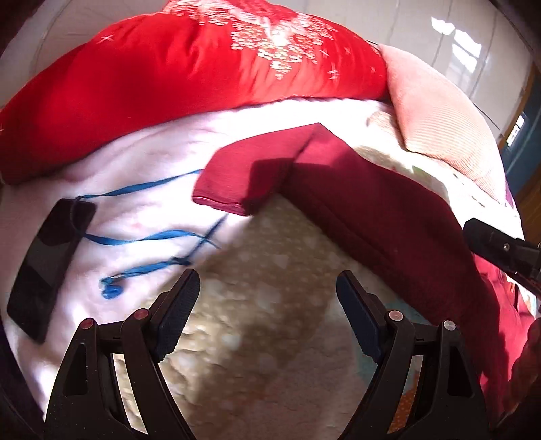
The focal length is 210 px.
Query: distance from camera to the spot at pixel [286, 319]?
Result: Approx. 13 centimeters.
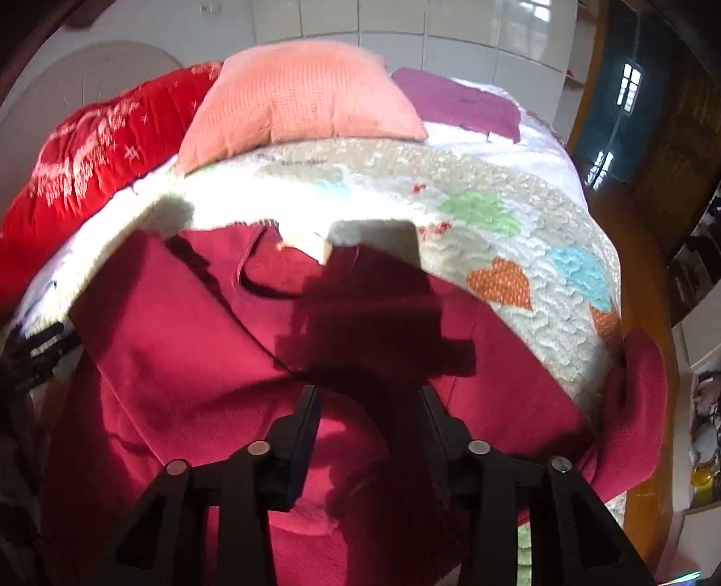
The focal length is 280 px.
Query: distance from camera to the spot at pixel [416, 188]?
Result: Approx. 30 centimeters.
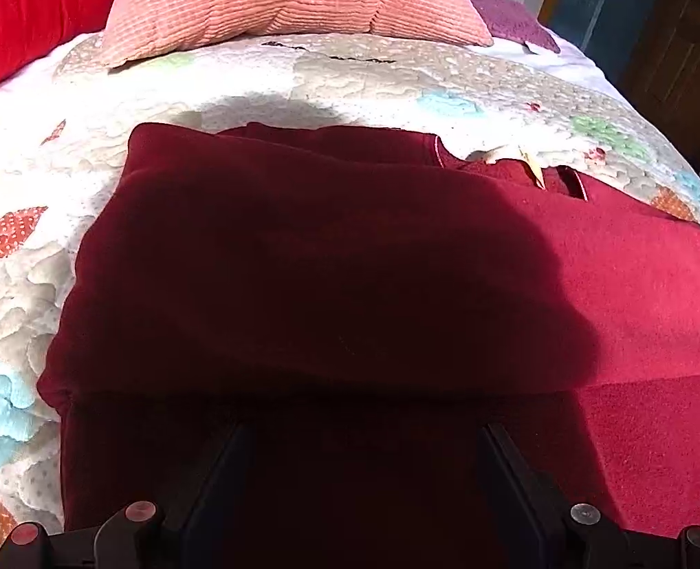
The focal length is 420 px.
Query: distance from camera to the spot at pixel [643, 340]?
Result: Approx. 16 centimeters.
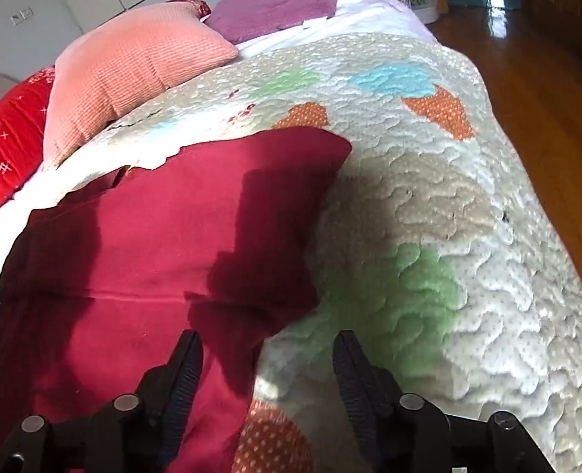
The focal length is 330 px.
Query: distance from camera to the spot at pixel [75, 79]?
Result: Approx. 45 centimeters.
